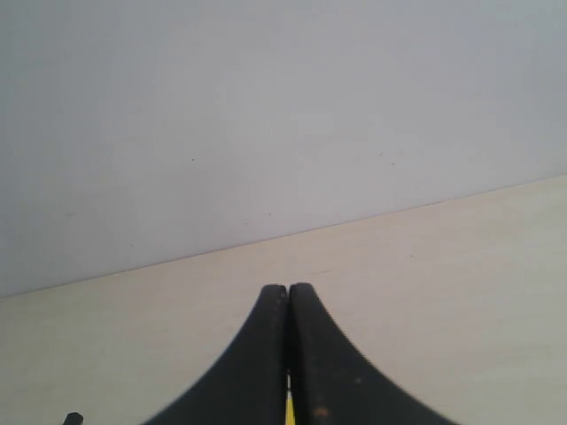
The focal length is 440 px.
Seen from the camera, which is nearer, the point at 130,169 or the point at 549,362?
the point at 549,362

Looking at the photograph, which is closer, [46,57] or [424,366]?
[424,366]

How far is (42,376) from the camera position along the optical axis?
19.93 inches

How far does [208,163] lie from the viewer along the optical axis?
0.664 metres

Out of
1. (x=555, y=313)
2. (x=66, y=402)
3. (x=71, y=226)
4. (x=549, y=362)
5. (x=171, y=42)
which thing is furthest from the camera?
(x=71, y=226)

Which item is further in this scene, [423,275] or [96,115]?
[96,115]

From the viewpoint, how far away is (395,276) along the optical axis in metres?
0.510

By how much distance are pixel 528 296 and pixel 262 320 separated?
1.368 ft

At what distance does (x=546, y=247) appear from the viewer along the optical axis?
0.491 metres

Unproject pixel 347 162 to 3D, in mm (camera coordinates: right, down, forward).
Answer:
(97, -48, 648)

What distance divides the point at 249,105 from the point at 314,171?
0.136 meters

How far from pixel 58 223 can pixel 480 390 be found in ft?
2.069

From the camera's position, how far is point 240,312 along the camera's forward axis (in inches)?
21.04

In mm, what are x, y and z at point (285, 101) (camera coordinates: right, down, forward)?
(5, -134, 626)

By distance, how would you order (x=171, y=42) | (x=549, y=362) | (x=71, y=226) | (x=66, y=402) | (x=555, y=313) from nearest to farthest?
1. (x=549, y=362)
2. (x=555, y=313)
3. (x=66, y=402)
4. (x=171, y=42)
5. (x=71, y=226)

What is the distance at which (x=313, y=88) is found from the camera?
2.027ft

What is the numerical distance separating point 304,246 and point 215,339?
0.203m

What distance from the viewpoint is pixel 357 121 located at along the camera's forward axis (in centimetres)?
62.8

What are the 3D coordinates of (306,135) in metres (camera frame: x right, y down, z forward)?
(0.035, -0.088, 0.640)

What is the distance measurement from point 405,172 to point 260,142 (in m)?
0.219

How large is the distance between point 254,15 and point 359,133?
21.8cm

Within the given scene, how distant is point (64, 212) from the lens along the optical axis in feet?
2.272

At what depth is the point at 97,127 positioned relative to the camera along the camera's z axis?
0.649 metres
